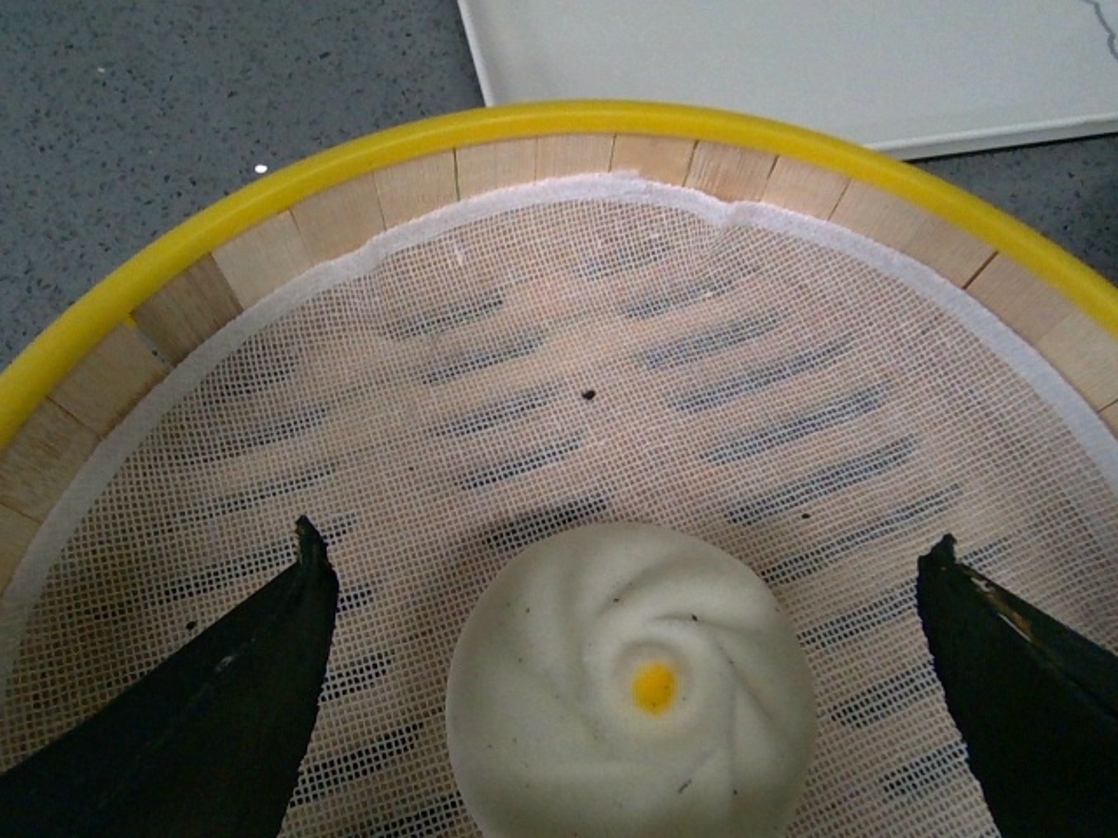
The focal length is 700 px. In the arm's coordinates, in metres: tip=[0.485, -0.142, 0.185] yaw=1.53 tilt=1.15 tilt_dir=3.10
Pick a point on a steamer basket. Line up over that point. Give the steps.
Steamer basket: at (88, 627)
Spot straight below the gripper: (619, 575)
Error right in the picture ≈ -0.087 m
Error up in the picture ≈ -0.002 m
Picture right, in the arm's axes = (cos(yaw), sin(yaw)) = (cos(1.53), sin(1.53)) = (0.041, 0.999)
Picture up, in the arm's axes = (-sin(yaw), cos(yaw)) = (-0.999, 0.041)
Move = error right × picture right + error up × picture up = -0.087 × (0.041, 0.999) + (-0.002) × (-0.999, 0.041) = (-0.002, -0.087) m
Target = tip + move = (0.485, -0.142) + (-0.002, -0.087) = (0.483, -0.229) m
Distance to move = √((-0.002)² + (-0.087)²) = 0.087 m
Lined up already (within 0.02 m)? 0.087 ≥ 0.02, so no
